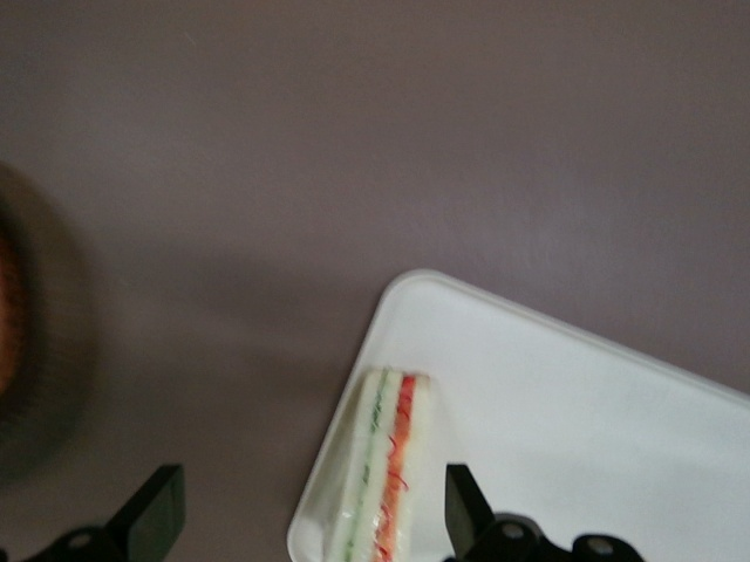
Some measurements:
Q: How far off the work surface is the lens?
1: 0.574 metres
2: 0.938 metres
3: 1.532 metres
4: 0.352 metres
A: 4
